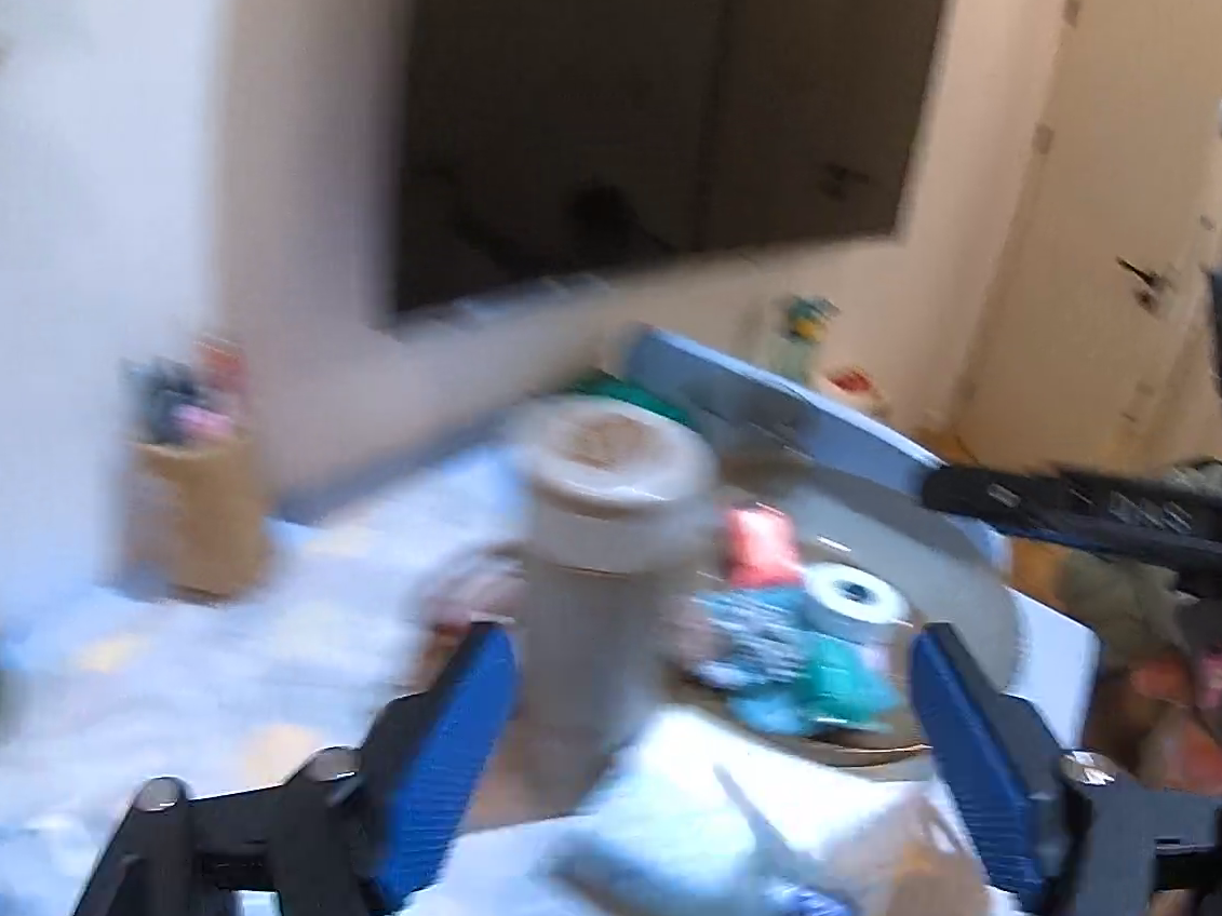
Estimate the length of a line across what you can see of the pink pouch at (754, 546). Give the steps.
Real span ≈ 5.7 cm
Edges: (726, 548), (799, 544)
Span in the image = √((799 − 726)² + (548 − 544)²) = 73 px
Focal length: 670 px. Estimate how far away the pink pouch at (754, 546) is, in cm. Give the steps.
Depth = focal length × real span / span in the image = 670 × 5.7 / 73 = 52.3 cm
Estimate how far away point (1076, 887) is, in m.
0.057
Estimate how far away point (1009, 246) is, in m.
2.194
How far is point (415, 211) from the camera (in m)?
0.353
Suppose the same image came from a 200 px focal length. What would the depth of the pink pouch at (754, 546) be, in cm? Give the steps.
Depth = focal length × real span / span in the image = 200 × 5.7 / 73 = 15.6 cm
